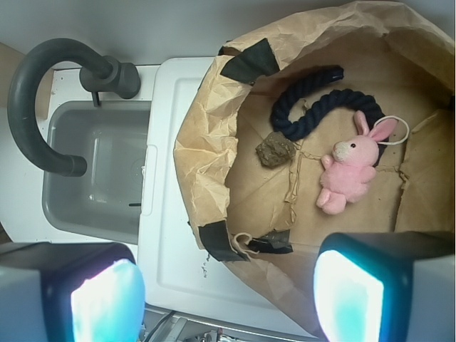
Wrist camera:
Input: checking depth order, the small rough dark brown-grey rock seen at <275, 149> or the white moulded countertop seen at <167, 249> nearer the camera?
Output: The small rough dark brown-grey rock.
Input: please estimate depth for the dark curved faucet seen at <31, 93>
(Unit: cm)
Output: About 18.0 centimetres.
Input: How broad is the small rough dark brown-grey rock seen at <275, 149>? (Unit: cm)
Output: About 3.6 centimetres.
